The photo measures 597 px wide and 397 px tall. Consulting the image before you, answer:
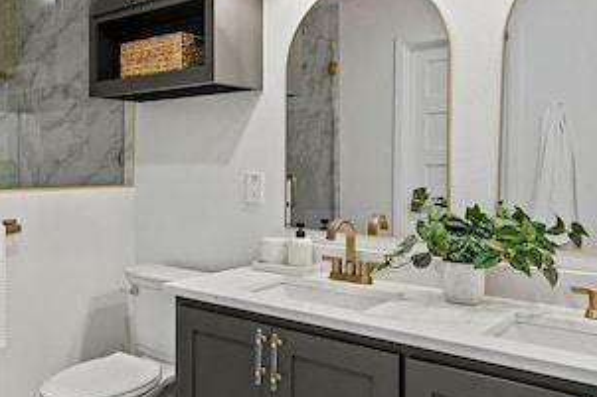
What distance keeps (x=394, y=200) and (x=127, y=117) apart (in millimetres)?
1388

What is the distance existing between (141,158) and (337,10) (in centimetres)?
116

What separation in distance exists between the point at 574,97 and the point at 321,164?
83 centimetres

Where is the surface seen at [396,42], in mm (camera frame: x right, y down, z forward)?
(316, -530, 2186)

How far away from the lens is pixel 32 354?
250cm

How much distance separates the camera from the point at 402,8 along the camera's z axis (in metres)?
2.16

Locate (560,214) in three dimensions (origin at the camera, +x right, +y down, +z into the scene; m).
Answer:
(0.71, 0.04, 1.91)

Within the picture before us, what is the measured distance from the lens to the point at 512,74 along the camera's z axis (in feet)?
6.44

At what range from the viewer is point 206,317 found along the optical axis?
75.8 inches

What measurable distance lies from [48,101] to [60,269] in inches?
30.0

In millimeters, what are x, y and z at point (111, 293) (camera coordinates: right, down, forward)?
(-885, 449, 2851)

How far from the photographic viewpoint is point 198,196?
8.74 feet

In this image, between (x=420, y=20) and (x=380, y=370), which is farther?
(x=420, y=20)

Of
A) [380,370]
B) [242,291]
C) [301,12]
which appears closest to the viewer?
[380,370]

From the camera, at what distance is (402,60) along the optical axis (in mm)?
2178

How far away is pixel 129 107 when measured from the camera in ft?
9.47

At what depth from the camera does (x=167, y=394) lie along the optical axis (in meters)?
2.47

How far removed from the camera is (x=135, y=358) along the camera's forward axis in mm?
2452

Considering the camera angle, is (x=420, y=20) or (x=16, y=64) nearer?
(x=420, y=20)

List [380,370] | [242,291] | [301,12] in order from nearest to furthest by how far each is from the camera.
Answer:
[380,370] → [242,291] → [301,12]

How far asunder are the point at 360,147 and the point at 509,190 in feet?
1.69

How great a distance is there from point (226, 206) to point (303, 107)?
0.54 m
